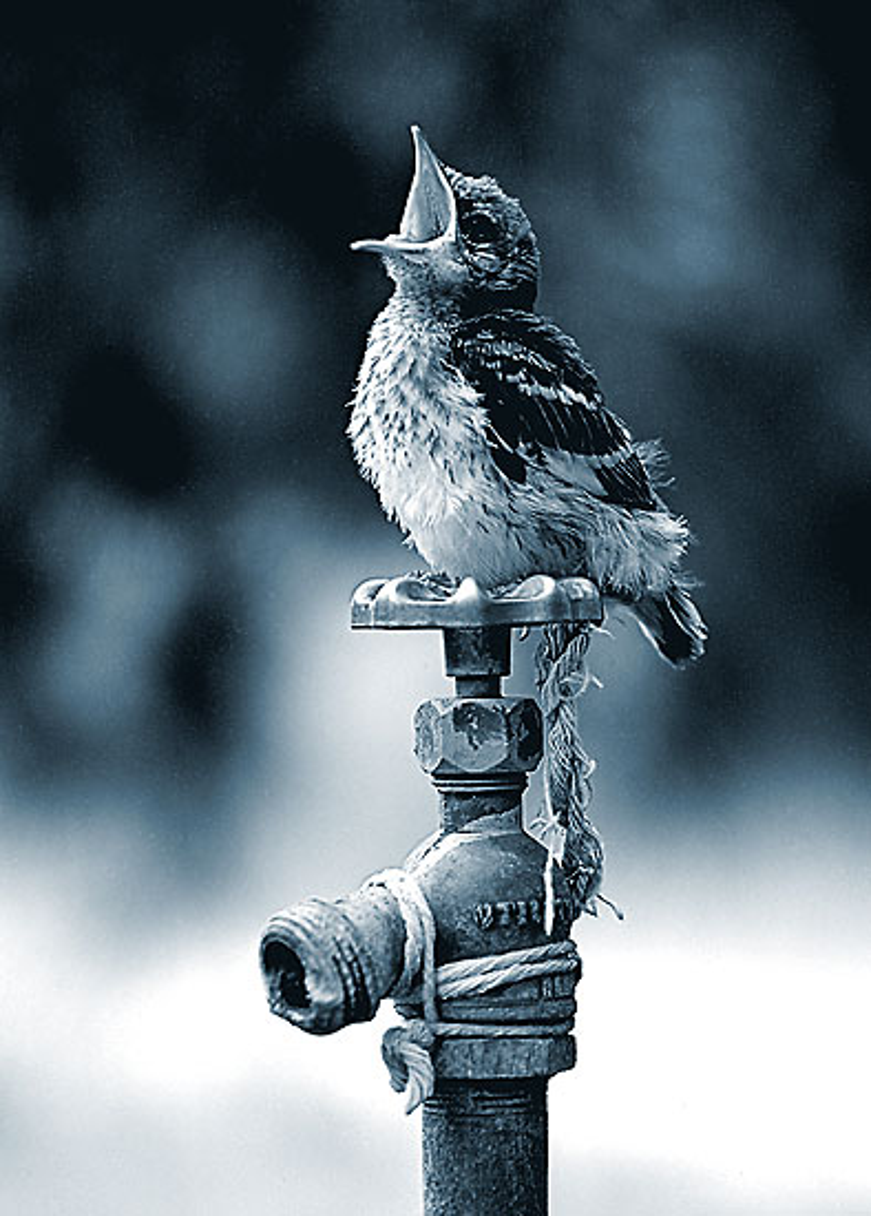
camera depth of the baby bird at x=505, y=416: 75.9 cm
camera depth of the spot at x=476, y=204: 75.8 cm
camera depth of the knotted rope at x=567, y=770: 78.0 cm
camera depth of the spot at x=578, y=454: 77.3 cm
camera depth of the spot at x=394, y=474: 76.6 cm
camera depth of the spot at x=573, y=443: 77.3 cm
